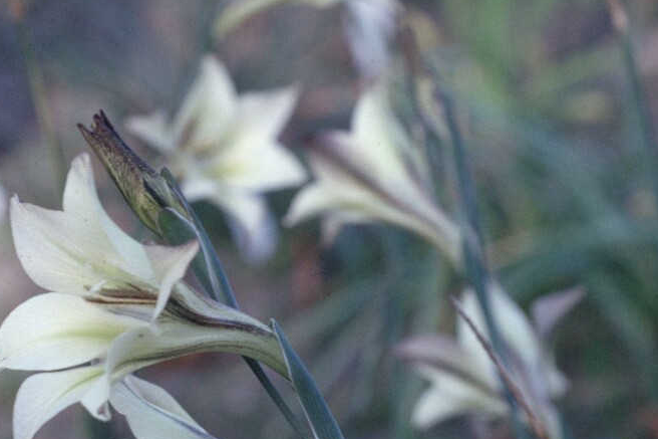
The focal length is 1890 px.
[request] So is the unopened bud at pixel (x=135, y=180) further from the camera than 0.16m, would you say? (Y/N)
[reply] Y
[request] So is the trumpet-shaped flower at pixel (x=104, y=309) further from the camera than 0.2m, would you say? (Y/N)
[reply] Y
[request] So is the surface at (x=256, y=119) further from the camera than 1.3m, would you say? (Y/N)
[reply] N
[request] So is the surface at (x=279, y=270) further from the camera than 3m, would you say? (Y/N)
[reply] N
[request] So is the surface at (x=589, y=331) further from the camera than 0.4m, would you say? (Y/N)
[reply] Y
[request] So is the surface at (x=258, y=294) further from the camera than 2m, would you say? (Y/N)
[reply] N
